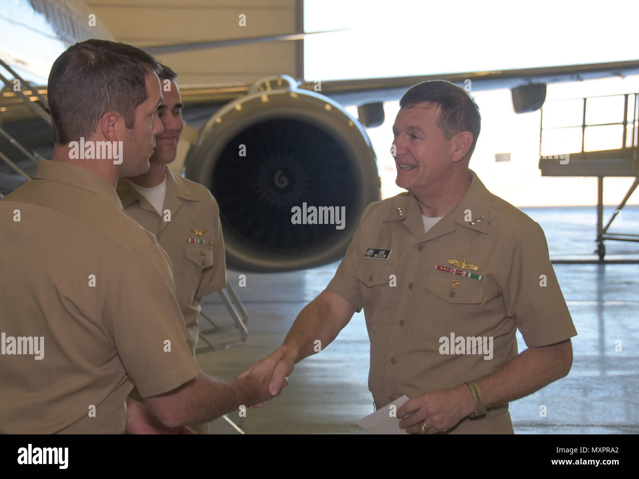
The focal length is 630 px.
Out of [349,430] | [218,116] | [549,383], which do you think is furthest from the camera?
[218,116]

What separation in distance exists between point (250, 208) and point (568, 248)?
743 cm

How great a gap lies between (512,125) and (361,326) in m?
5.19

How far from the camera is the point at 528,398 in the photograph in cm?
338

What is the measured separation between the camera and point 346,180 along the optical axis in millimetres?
3528

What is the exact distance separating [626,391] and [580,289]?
10.3 ft

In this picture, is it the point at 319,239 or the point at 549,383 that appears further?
the point at 319,239

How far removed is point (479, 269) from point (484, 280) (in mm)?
31

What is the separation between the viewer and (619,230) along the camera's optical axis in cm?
1202

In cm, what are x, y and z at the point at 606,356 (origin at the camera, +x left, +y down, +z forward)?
(-189, 77, 415)

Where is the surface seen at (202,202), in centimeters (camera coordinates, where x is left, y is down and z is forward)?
(43, -14, 228)

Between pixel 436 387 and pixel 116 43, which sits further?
pixel 436 387

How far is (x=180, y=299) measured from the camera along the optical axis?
2052 mm

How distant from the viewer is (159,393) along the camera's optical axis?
1.07m

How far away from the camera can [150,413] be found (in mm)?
1248

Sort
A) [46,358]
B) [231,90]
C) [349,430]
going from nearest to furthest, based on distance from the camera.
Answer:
[46,358] → [349,430] → [231,90]

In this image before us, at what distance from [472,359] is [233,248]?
2.11 m

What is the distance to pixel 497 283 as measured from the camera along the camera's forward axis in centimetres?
151

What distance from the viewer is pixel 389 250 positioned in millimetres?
1702

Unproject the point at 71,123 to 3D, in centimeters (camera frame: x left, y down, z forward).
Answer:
(44, -20, 110)

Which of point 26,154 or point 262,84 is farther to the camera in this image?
point 262,84

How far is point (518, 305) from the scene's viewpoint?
4.82 ft

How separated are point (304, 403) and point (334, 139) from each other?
1437 mm
